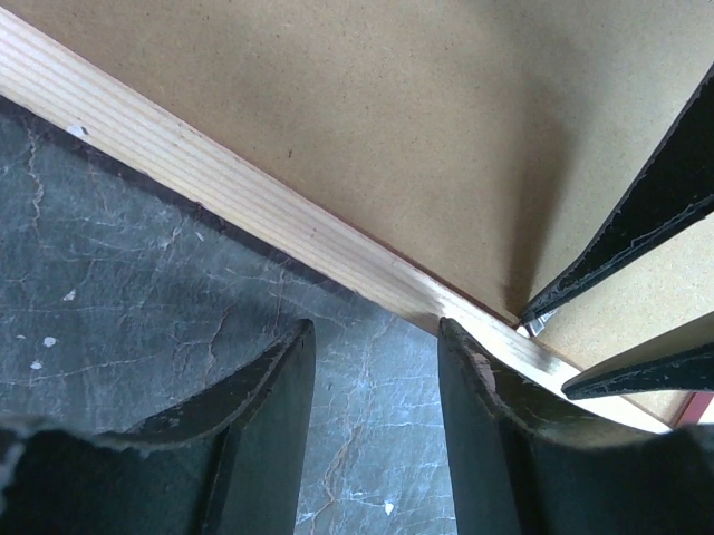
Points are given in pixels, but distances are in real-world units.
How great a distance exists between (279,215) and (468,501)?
79 mm

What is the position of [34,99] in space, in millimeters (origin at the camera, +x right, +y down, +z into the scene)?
(-66, -34, 101)

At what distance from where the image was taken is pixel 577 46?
0.156 m

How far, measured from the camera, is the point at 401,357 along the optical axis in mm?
172

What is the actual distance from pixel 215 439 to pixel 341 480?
0.128m

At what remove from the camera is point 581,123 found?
16.4 centimetres

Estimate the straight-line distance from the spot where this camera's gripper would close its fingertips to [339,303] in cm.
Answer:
1.6

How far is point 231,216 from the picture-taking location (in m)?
0.120

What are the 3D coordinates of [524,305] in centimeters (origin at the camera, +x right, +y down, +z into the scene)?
(6.1, 1.4, 17.2)

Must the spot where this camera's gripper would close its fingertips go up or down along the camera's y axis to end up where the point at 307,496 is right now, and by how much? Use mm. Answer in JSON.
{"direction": "down", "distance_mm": 63}

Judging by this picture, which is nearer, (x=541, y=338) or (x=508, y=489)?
(x=508, y=489)

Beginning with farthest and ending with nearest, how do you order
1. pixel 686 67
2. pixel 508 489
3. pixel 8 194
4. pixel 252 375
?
1. pixel 686 67
2. pixel 8 194
3. pixel 252 375
4. pixel 508 489

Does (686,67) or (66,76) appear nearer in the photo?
(66,76)

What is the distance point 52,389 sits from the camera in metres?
0.135

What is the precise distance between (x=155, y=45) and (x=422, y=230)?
0.087 m

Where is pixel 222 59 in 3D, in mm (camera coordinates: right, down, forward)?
(-33, -51, 120)

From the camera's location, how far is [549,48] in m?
0.153

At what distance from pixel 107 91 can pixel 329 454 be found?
131 millimetres

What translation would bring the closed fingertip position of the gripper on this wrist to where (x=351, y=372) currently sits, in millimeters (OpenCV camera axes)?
(-7, 17, 17)

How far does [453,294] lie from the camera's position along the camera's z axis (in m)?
0.149

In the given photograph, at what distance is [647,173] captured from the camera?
4.29 inches

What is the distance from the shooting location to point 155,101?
117 mm

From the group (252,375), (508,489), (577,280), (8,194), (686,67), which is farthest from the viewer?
(686,67)

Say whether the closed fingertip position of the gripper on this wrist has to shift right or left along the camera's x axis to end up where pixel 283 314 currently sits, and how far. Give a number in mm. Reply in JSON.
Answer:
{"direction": "left", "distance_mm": 28}

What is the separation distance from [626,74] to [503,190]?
65 millimetres

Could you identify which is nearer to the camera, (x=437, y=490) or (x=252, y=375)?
(x=252, y=375)
